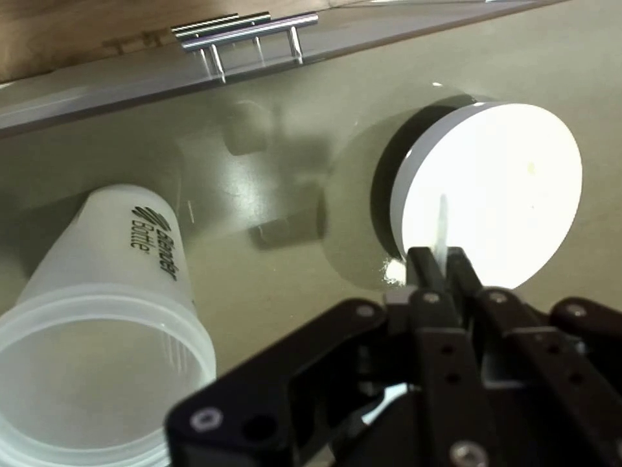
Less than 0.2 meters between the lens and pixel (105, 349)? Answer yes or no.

No.

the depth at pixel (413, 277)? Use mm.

150 millimeters.

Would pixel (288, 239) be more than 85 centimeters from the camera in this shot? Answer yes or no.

No.

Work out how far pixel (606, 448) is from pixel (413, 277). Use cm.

8.6 centimeters.

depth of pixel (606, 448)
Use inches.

2.6 inches.

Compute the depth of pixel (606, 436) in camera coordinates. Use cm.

6.8 centimeters.

